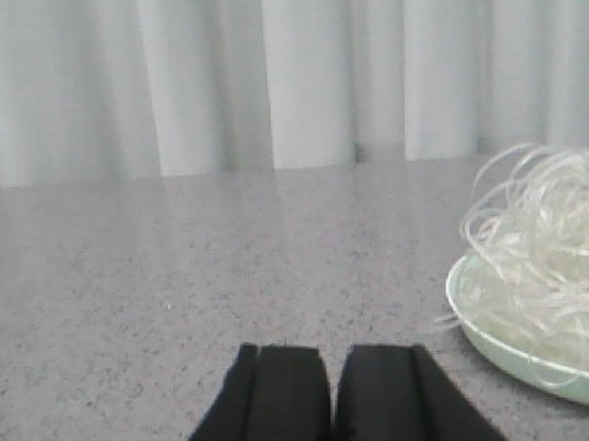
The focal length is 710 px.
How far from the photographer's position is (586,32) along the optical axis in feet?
2.18

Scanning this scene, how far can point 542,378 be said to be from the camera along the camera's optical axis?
287 millimetres

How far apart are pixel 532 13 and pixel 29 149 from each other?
51.9cm

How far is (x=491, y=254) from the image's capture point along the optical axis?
0.33m

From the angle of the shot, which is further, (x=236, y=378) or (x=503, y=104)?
(x=503, y=104)

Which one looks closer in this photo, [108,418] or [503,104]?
[108,418]

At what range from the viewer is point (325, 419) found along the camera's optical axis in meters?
0.10

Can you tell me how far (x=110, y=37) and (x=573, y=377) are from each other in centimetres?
59.6

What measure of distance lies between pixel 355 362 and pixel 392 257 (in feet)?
1.17

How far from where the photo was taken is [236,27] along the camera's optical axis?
721mm

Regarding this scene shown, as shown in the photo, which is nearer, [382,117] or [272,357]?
[272,357]

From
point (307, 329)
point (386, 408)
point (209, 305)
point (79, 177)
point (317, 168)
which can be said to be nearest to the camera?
point (386, 408)

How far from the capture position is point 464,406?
9.2 cm

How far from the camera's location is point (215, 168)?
2.438ft

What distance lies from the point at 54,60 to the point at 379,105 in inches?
12.94

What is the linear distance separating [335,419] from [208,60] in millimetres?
651

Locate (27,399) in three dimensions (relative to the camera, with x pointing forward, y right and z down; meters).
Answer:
(0.338, -0.122, 0.082)

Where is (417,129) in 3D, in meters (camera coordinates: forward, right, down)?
(0.707, 0.122, -0.091)

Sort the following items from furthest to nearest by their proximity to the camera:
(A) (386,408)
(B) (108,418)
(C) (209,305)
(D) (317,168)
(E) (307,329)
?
1. (D) (317,168)
2. (C) (209,305)
3. (E) (307,329)
4. (B) (108,418)
5. (A) (386,408)

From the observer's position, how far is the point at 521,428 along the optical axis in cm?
27.6

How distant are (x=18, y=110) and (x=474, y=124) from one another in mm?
457

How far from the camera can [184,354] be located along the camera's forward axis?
36.5 centimetres

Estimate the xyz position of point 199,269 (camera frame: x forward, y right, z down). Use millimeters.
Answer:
(477, -63, 32)
